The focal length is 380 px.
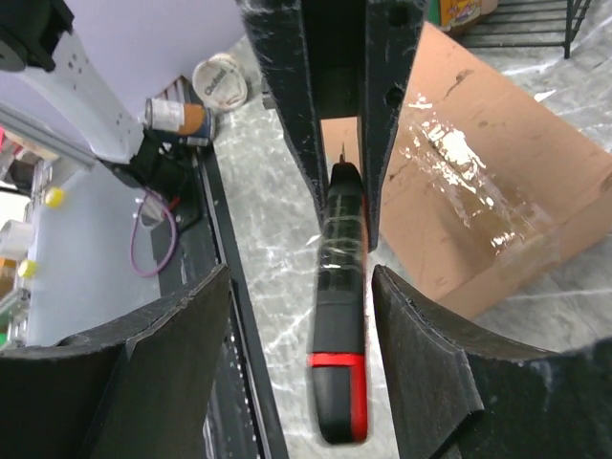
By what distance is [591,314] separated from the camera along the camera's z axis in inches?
12.29

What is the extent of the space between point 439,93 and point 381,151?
0.215 metres

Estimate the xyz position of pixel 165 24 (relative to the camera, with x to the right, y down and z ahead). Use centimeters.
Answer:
(-28.7, -39.5, 72.4)

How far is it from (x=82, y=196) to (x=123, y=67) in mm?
305

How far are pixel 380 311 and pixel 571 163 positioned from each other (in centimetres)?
22.0

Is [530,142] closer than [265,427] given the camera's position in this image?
Yes

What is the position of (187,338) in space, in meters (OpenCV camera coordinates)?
(-0.033, 0.030, 0.100)

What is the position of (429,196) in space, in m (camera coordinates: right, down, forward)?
(0.096, -0.026, 0.311)

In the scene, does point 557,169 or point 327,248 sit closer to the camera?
point 327,248

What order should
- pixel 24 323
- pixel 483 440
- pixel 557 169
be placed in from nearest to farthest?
pixel 483 440 → pixel 557 169 → pixel 24 323

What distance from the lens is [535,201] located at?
269 millimetres

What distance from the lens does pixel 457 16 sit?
438mm

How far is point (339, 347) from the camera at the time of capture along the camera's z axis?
11.0cm

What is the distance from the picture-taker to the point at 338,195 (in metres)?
0.171

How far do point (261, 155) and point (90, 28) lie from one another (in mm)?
432

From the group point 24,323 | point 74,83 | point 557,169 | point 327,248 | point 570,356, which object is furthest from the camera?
point 24,323

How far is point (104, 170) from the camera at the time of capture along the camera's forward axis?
0.840 metres

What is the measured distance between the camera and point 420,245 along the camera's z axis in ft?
0.982

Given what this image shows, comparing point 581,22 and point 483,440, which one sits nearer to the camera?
point 483,440

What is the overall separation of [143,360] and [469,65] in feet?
1.182

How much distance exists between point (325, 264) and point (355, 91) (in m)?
0.079

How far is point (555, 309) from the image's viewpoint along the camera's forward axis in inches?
12.85

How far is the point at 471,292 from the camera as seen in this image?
0.293m
